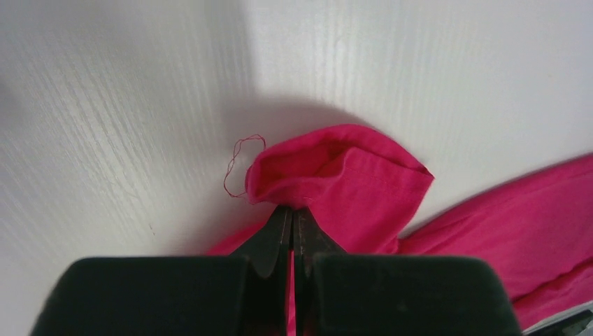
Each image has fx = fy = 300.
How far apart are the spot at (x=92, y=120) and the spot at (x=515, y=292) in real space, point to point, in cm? 47.1 cm
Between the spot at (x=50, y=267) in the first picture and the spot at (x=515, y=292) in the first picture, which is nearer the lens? The spot at (x=50, y=267) in the first picture
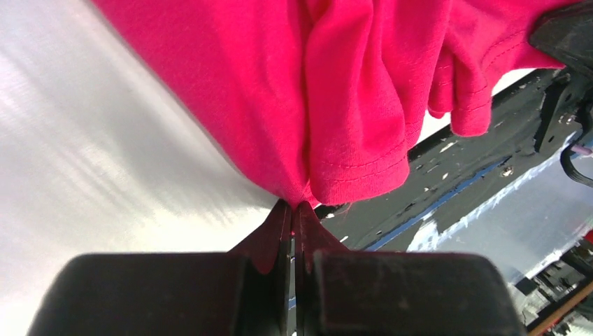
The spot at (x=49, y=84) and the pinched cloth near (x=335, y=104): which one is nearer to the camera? The spot at (x=49, y=84)
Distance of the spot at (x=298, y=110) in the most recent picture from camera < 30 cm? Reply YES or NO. YES
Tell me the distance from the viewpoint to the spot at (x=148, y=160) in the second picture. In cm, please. 10.6 cm
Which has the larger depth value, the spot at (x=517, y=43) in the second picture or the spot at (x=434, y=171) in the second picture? The spot at (x=434, y=171) in the second picture
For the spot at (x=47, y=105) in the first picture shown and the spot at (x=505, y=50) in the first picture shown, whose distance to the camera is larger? The spot at (x=505, y=50) in the first picture shown
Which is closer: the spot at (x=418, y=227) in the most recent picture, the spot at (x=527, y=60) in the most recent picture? The spot at (x=527, y=60) in the most recent picture
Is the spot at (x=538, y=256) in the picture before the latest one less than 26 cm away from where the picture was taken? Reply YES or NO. NO
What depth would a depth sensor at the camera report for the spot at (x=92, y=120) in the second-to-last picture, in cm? 12.7 cm
